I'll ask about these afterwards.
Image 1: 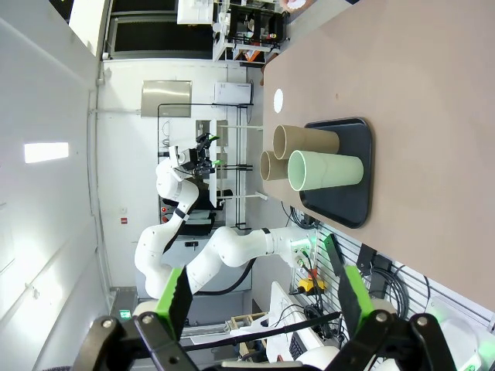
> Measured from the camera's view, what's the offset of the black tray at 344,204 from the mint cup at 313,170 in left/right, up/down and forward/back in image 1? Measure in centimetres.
11.4 centimetres to the right, 7.6 centimetres down, 13.0 centimetres forward.
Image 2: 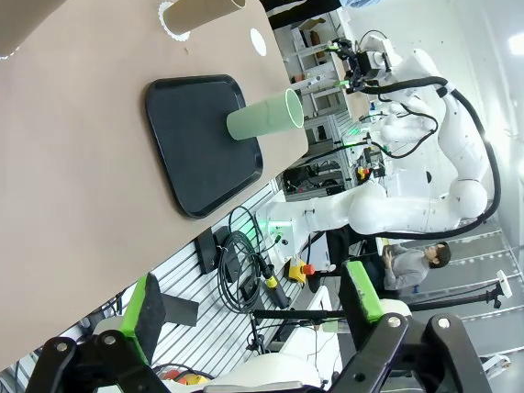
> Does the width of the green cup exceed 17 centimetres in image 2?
No.
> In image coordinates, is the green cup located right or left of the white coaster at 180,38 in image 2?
Right.
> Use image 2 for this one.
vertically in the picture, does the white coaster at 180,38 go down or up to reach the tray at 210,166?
Down.
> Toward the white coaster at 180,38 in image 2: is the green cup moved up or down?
Up.
